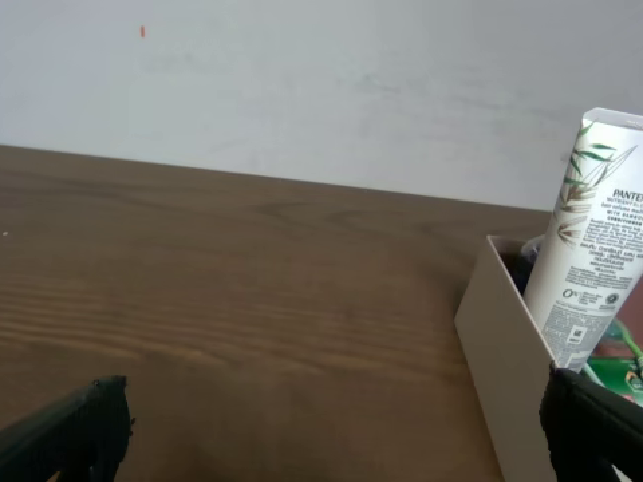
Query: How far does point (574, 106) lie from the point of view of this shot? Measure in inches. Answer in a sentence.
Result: Measured from the camera, point (574, 106) is 22.5 in away.
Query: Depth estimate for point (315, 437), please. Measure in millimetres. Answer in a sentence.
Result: Point (315, 437) sits 276 mm from the camera.
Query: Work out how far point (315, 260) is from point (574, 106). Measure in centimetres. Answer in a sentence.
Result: Point (574, 106) lies at a distance from point (315, 260) of about 41.7 cm.
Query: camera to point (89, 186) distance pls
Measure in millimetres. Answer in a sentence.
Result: The distance from the camera to point (89, 186) is 518 mm.
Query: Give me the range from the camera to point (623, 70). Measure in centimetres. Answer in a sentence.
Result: From the lens, point (623, 70) is about 54.9 cm away.
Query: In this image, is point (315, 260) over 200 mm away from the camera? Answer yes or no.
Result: yes
